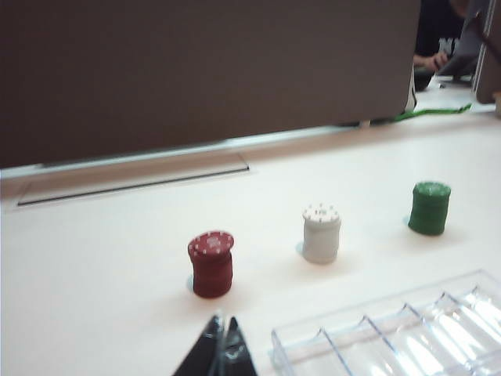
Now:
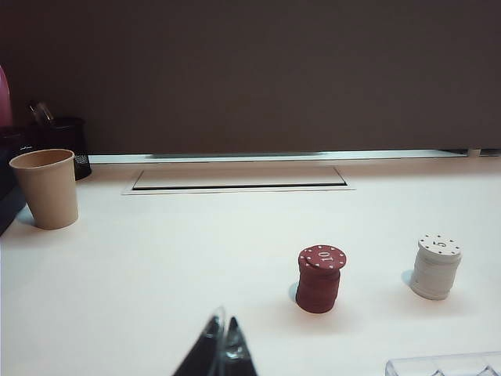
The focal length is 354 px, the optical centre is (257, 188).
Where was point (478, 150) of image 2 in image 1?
[368, 122]
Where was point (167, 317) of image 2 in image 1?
[53, 334]
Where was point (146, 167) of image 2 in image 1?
[35, 179]
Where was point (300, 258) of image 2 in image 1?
[190, 248]
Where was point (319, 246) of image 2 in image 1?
[208, 233]
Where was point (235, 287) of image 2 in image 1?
[130, 289]
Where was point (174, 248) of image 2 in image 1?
[63, 261]
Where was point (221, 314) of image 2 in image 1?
[114, 319]
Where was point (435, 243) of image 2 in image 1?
[317, 212]
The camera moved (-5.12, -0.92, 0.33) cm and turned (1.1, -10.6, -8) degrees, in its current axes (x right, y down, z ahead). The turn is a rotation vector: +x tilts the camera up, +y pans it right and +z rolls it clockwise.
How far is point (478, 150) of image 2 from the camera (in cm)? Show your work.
In image 1: (368, 122)
Lens distortion: small
Without the rotation = (368, 122) rotated by (-1.1, 10.6, 8) degrees = (453, 146)
Disparity in x = 453 − 478 = -25 px
Pixels from centre = 453 − 257 = 196 px
Depth = (focal length × move right − pixels from centre × move ahead) ÷ disparity = (354 × (-5.12) − 196 × 0.33) ÷ (-25) = (-1812.48 − 64.68) ÷ (-25) = -1877.16 ÷ (-25) = 75.1 cm
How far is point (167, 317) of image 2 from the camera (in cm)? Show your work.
In image 1: (53, 334)
Lens distortion: small
Without the rotation = (53, 334) rotated by (-1.1, 10.6, 8) degrees = (115, 306)
Disparity in x = 115 − 167 = -52 px
Pixels from centre = 115 − 257 = -142 px
Depth = (focal length × move right − pixels from centre × move ahead) ÷ disparity = (354 × (-5.12) − (-142) × 0.33) ÷ (-52) = (-1812.48 − (-46.86)) ÷ (-52) = -1765.62 ÷ (-52) = 34.0 cm
